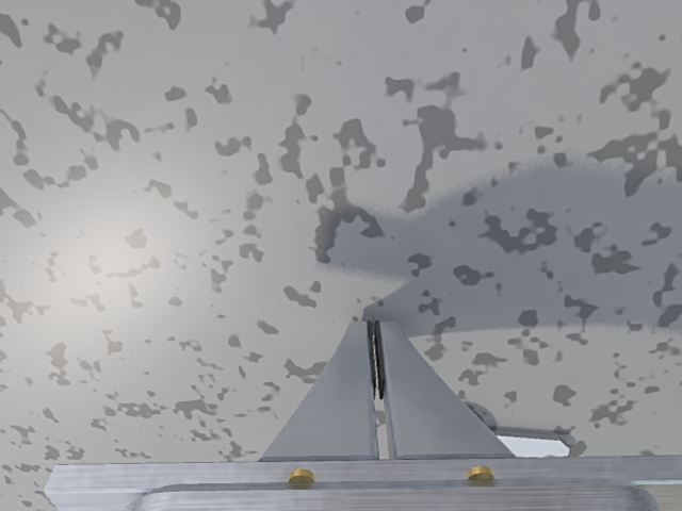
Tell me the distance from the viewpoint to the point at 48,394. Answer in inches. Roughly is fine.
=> about 7in
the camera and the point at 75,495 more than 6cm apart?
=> yep
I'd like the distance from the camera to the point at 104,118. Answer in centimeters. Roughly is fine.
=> about 12cm
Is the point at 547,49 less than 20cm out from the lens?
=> yep
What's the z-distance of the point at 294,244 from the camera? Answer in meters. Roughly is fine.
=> about 0.13m
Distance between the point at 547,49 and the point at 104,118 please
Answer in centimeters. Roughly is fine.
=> about 10cm
